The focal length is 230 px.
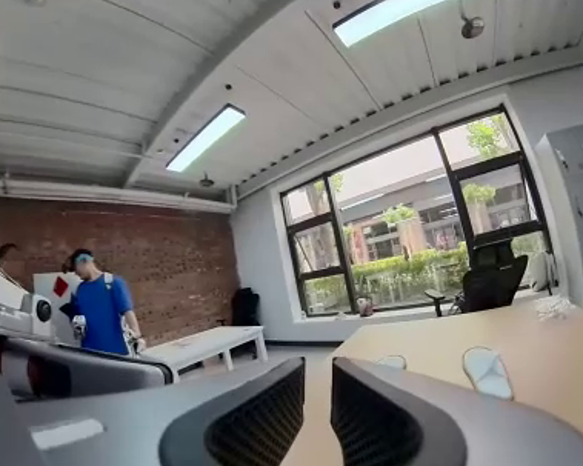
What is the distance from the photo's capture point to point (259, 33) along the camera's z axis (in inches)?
47.66

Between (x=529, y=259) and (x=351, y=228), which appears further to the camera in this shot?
(x=351, y=228)

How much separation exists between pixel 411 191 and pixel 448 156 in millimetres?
630

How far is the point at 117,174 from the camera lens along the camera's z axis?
8.983 feet

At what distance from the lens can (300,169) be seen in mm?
3295

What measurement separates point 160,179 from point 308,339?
3.146m

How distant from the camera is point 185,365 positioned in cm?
116.8

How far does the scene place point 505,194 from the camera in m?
1.916

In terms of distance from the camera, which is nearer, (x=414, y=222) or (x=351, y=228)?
(x=414, y=222)

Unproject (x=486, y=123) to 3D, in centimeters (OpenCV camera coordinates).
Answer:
(224.0, -133.7, 200.8)

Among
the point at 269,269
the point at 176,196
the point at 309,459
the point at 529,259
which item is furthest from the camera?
the point at 269,269

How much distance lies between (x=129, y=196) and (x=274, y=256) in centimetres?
214.1

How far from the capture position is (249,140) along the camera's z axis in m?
2.768

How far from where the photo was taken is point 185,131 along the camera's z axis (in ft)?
7.593

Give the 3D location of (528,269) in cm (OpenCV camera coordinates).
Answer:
(244.4, 36.3, 164.7)

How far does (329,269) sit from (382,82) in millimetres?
2454

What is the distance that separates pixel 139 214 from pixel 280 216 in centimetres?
207.3

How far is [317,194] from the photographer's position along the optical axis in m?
3.445

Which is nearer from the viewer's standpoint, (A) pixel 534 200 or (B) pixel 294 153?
(A) pixel 534 200

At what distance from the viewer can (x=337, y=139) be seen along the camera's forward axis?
2.806 m

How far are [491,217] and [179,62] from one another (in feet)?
10.917

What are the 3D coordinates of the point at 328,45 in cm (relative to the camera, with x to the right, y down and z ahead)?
(24.9, -150.7, 155.6)

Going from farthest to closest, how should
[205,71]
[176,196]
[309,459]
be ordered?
[176,196] → [205,71] → [309,459]
